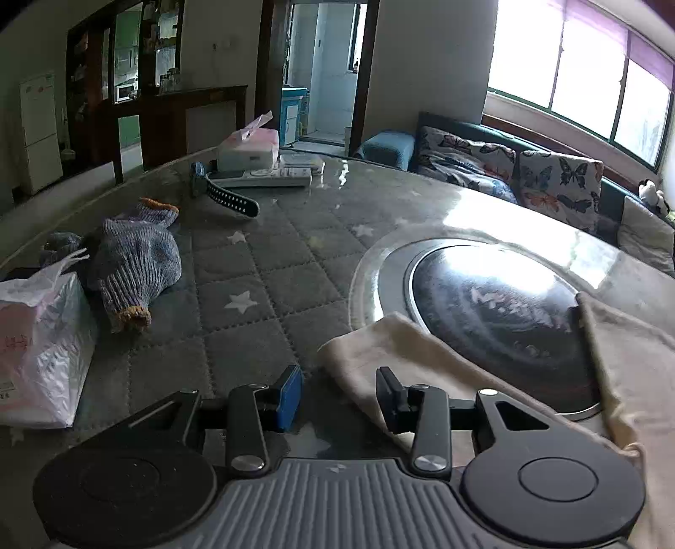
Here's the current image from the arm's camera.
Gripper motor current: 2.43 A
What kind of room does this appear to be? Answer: It appears to be a living room in a home, with a sofa beneath a wide window.
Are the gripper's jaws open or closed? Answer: Open
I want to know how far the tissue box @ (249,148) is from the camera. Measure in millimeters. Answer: 394 mm
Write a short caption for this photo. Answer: Gripper over a cluttered living room table
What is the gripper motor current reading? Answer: The gripper motor current is 2.43 A.
